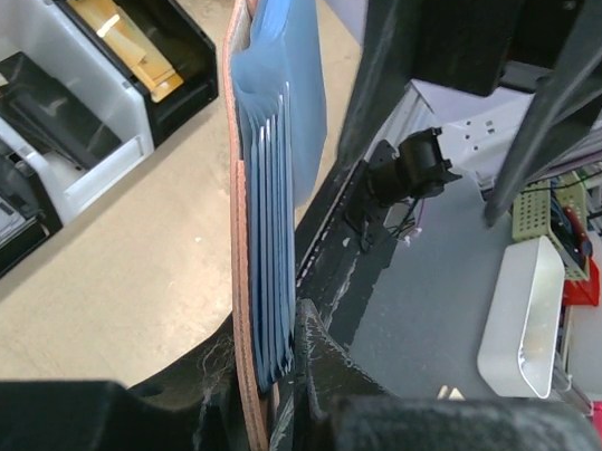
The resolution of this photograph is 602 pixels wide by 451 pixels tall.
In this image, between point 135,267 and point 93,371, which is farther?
point 135,267

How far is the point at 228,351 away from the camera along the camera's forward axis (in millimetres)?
96

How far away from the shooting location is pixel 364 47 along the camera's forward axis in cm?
16.6

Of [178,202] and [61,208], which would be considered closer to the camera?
[61,208]

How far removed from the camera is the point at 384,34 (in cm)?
16.4

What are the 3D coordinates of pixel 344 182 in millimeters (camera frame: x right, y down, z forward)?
(67, -66, 674)

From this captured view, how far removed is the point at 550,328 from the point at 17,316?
2.789ft

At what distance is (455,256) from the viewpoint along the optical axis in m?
0.81

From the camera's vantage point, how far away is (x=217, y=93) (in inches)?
20.46

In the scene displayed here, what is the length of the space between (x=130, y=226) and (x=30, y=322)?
0.13m

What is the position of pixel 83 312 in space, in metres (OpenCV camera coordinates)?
(-0.199, 0.079, 0.393)

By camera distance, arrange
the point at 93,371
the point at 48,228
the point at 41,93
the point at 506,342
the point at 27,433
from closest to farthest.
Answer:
the point at 27,433 < the point at 48,228 < the point at 93,371 < the point at 41,93 < the point at 506,342

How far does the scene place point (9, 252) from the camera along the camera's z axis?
13.27 inches

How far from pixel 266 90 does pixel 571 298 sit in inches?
138.68

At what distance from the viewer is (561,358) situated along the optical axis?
2.81m

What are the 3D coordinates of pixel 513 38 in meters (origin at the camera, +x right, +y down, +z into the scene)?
(0.091, -0.080, 0.186)

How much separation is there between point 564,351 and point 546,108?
3.29m

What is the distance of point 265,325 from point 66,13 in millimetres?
405

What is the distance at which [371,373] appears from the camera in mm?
589

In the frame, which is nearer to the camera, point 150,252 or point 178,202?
point 150,252

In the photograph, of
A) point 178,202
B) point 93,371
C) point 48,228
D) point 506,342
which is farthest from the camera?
point 506,342

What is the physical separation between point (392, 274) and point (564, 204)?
701 millimetres

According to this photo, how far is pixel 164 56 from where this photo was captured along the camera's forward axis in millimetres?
508
